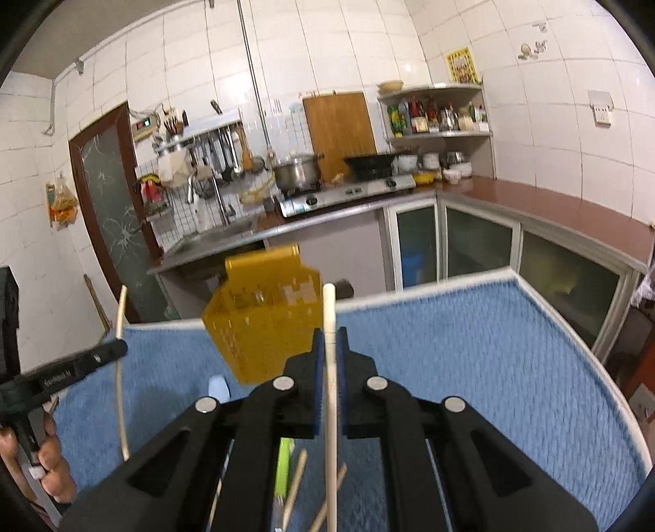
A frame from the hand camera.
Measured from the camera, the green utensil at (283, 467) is 20 centimeters away.
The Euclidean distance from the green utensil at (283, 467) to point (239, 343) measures 16 centimeters.
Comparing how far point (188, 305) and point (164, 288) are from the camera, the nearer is point (164, 288).
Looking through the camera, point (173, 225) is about 148 centimeters away.
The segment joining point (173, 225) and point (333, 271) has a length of 114 centimeters.
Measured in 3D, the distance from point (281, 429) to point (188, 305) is 144 centimeters.
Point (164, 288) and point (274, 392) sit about 125 centimeters from each other.
